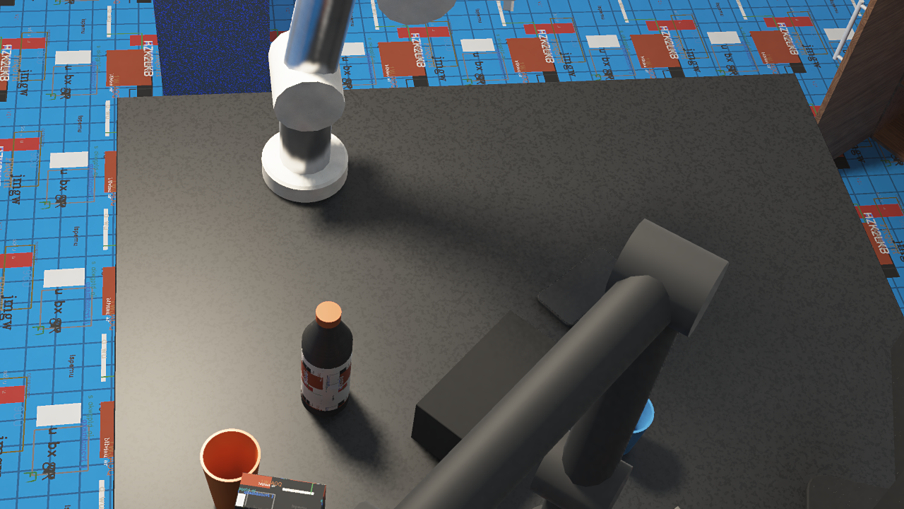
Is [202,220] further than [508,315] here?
Yes

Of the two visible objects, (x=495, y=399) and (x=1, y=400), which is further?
(x=1, y=400)

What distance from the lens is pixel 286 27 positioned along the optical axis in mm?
3280

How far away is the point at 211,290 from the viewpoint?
5.601 ft

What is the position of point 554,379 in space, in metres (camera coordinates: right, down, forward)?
(0.086, 0.105, 1.053)

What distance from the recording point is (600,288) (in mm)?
1767

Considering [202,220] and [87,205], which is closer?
[202,220]

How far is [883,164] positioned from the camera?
319.4cm

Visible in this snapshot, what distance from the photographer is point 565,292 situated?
1.756m

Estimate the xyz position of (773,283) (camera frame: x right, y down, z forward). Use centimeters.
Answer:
(46.5, 4.2, 181.5)

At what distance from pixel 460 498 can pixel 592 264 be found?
837mm

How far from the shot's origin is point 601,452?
1284mm

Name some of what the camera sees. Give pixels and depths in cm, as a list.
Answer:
- bottle (326, 362): 150.4 cm

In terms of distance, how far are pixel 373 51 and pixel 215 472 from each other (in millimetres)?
1928

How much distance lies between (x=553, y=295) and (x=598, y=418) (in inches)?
20.00

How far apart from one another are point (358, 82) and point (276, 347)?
162.1 cm

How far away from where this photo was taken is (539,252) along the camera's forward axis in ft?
5.925

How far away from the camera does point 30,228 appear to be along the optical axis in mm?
2795
